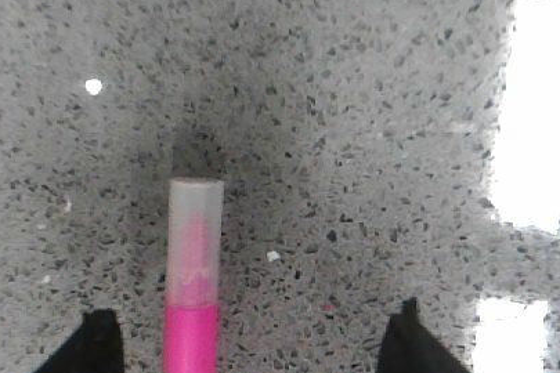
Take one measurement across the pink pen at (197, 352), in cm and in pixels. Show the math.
Physical span: about 1.5 cm
Opposite edges: (164, 351), (216, 354)
Span in pixels = sqrt((216 - 164)^2 + (354 - 351)^2) = 52 px
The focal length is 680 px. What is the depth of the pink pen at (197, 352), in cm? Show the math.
Distance = focal length * physical span / span in pixels = 680 * 1.5 / 52 = 19.6 cm
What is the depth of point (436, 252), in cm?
18.9
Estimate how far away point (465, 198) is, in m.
0.186
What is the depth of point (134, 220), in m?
0.205
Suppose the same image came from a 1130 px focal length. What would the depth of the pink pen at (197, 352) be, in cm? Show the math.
Distance = focal length * physical span / span in pixels = 1130 * 1.5 / 52 = 32.6 cm
